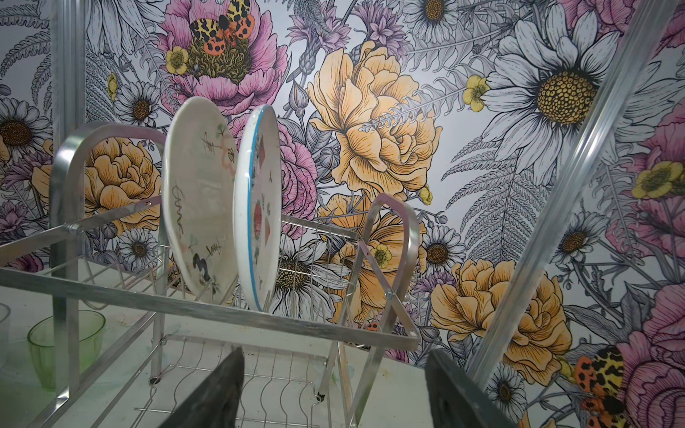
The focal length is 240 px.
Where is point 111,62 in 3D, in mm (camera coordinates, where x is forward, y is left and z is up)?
(602, 561, 388)

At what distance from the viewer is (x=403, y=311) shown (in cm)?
22.6

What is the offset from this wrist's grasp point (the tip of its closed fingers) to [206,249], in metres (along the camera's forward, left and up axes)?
(0.160, 0.136, 0.028)

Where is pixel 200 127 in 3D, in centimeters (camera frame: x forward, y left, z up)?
(23.9, 13.5, 9.3)

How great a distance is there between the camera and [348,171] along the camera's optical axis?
1.961ft

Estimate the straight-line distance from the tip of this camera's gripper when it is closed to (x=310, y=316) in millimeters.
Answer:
629

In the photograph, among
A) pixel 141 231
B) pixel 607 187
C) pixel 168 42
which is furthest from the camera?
pixel 141 231

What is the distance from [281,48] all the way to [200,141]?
1.440ft

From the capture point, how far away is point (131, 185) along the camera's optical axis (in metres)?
0.666

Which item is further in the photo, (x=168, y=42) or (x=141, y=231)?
(x=141, y=231)

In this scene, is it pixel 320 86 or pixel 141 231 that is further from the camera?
pixel 141 231

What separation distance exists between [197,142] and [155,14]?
0.589 m

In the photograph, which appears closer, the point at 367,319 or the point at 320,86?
the point at 320,86

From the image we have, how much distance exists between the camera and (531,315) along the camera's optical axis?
0.556 m

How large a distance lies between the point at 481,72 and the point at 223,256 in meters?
0.619

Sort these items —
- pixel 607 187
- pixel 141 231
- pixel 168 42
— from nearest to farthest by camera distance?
pixel 607 187 → pixel 168 42 → pixel 141 231

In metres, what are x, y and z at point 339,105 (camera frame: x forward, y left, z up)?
(0.570, -0.008, 0.271)

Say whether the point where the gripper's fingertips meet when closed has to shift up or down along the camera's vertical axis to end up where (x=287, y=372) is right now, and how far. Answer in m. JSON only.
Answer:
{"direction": "down", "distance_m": 0.248}

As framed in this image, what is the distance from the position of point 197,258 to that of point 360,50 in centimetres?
54.2

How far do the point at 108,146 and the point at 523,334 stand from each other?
1150 mm

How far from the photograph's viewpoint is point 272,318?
0.546 feet

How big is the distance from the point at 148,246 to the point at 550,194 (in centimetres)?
105.7

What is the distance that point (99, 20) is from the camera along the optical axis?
1.917 ft

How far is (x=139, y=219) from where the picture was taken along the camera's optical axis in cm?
68.4

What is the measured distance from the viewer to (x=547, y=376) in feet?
1.583

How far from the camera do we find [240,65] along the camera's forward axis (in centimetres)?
57.5

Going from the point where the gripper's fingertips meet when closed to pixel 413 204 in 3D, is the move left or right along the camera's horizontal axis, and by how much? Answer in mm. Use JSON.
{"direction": "right", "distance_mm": 194}
